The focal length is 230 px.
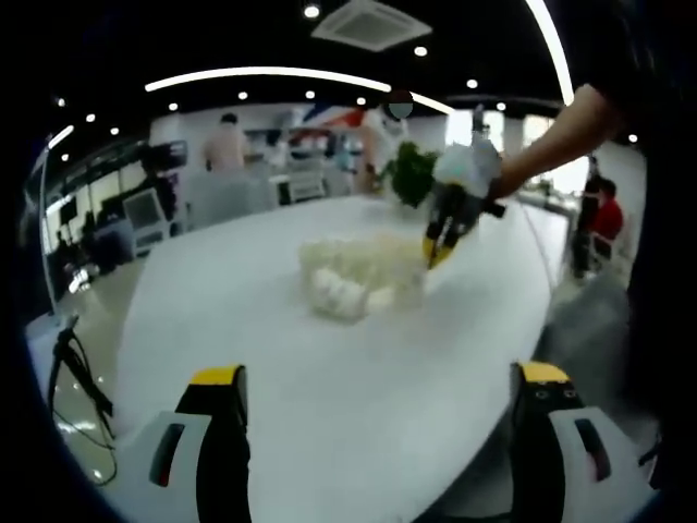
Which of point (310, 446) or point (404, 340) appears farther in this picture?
point (404, 340)

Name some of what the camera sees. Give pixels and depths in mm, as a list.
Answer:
- white table (326, 414): 224 mm

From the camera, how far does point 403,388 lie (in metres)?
0.260

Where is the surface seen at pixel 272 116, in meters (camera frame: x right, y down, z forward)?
(-2.157, -3.350, 4.015)

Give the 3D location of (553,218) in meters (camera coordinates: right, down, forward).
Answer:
(1.340, -0.355, 1.273)

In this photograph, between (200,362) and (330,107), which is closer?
(200,362)

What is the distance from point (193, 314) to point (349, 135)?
5.870 m

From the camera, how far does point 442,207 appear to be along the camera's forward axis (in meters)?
0.318

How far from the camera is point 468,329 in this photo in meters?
0.353

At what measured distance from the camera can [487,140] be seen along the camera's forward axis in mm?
221

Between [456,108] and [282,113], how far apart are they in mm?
4242

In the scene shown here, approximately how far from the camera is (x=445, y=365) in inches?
11.42

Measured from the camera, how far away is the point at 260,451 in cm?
16.7

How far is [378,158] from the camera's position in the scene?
1518mm

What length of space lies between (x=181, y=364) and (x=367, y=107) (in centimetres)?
659.1

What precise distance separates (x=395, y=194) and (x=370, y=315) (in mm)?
656

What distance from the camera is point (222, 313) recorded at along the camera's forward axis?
1.219 ft

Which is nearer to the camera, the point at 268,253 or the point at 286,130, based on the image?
the point at 268,253
